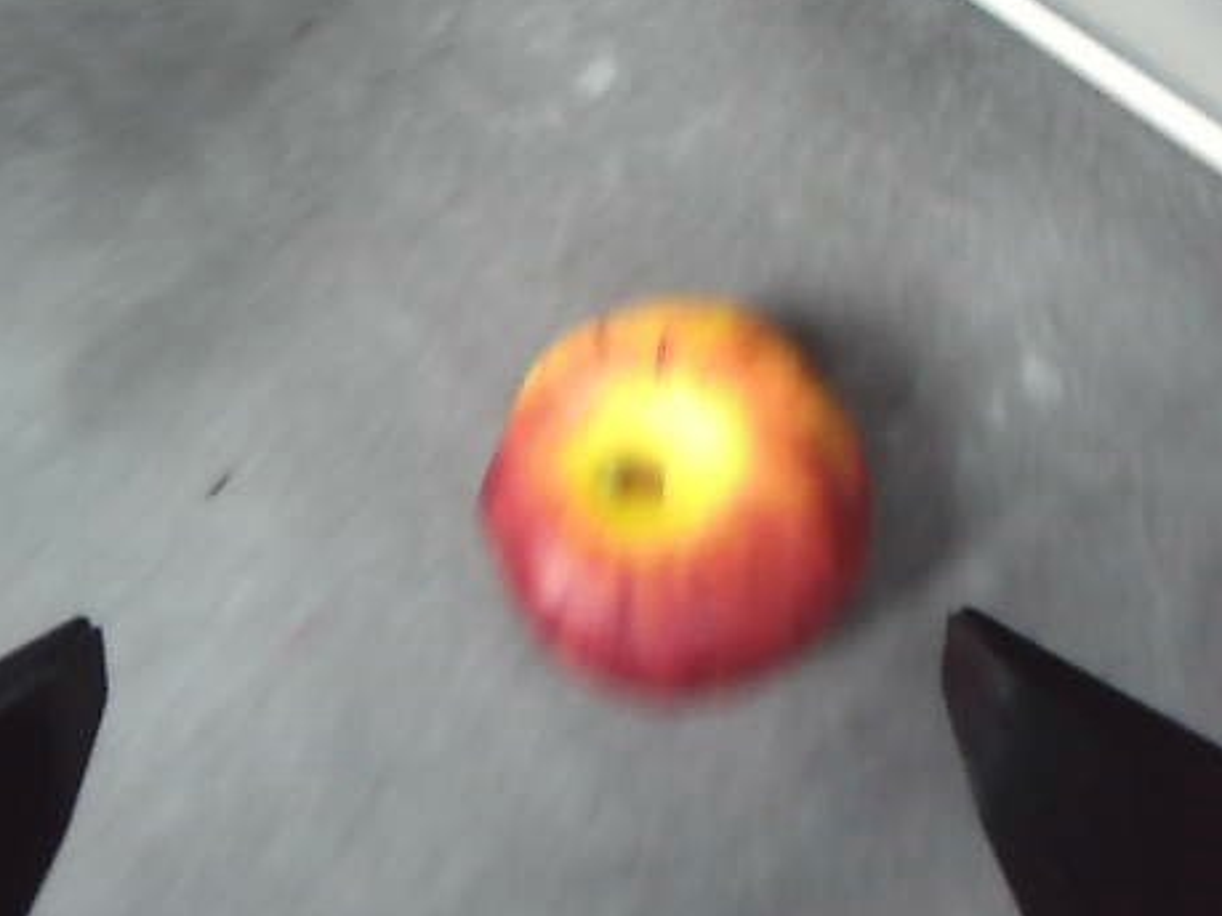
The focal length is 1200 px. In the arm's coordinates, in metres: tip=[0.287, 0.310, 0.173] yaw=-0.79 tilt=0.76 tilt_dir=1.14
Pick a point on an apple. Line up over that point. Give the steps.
Apple: pixel (677, 485)
Where the gripper would land: (691, 704)
Offset right in the image ~ 0.001 m
Offset up in the image ~ 0.035 m
Image right, in the arm's axes = (cos(yaw), sin(yaw)) = (cos(-0.79), sin(-0.79)) = (0.704, -0.710)
Image up, in the arm's axes = (-sin(yaw), cos(yaw)) = (0.710, 0.704)
Move = offset right * image right + offset up * image up = 0.001 * (0.704, -0.710) + 0.035 * (0.710, 0.704) = (0.026, 0.024) m
Goal = tip + move = (0.287, 0.310) + (0.026, 0.024) = (0.313, 0.334) m
Distance to move = sqrt(0.026**2 + 0.024**2) = 0.035 m
Lined up before moving (within 0.02 m)? 0.035 >= 0.02, so no
